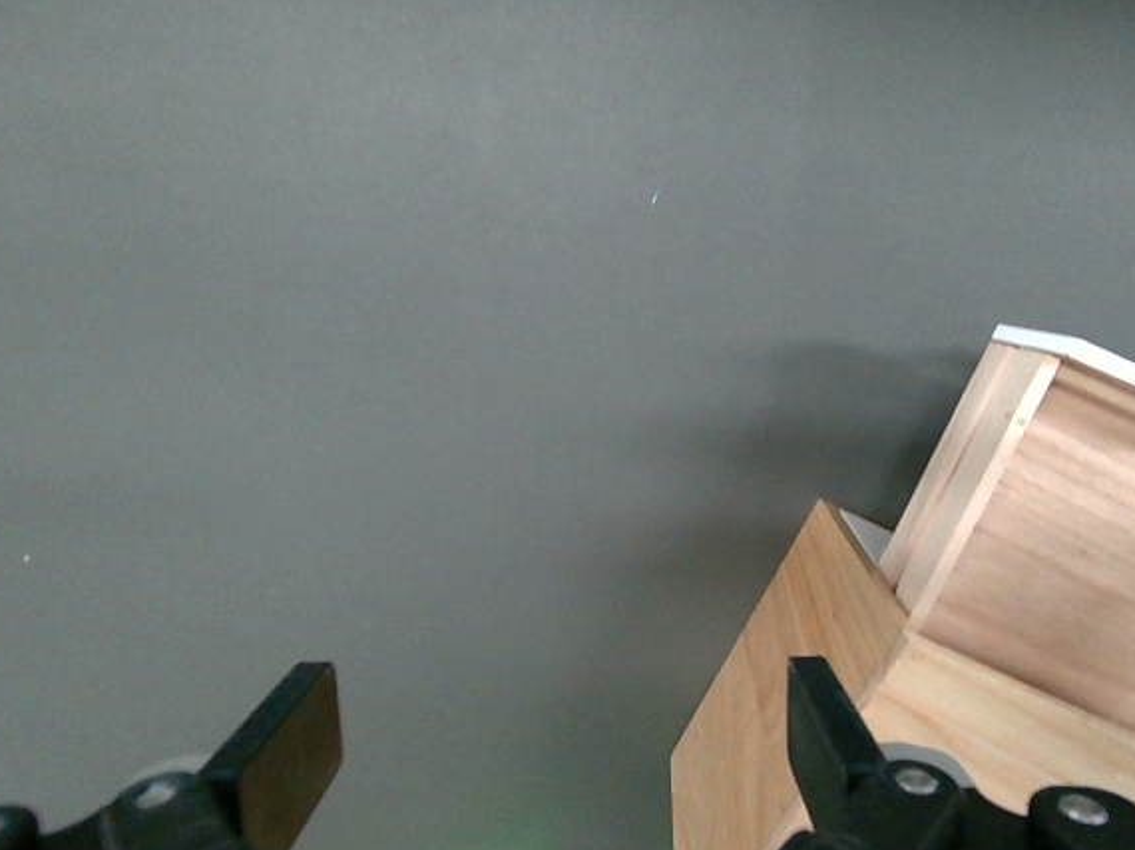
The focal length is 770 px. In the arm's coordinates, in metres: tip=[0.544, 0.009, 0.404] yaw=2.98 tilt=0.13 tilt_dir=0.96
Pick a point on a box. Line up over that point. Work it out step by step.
Box: at (1086, 727)
Spot straight below the gripper: (633, 384)
Error right in the image ~ 0.232 m
Error up in the image ~ -0.144 m
Image right, in the arm's axes = (cos(yaw), sin(yaw)) = (cos(2.98), sin(2.98)) = (-0.987, 0.161)
Image up, in the arm's axes = (-sin(yaw), cos(yaw)) = (-0.161, -0.987)
Move = error right * image right + error up * image up = 0.232 * (-0.987, 0.161) + (-0.144) * (-0.161, -0.987) = (-0.206, 0.179) m
Target = tip + move = (0.544, 0.009) + (-0.206, 0.179) = (0.338, 0.188) m
Distance to move = sqrt((-0.206)**2 + 0.179**2) = 0.273 m
Lined up already (within 0.02 m)? 0.273 >= 0.02, so no
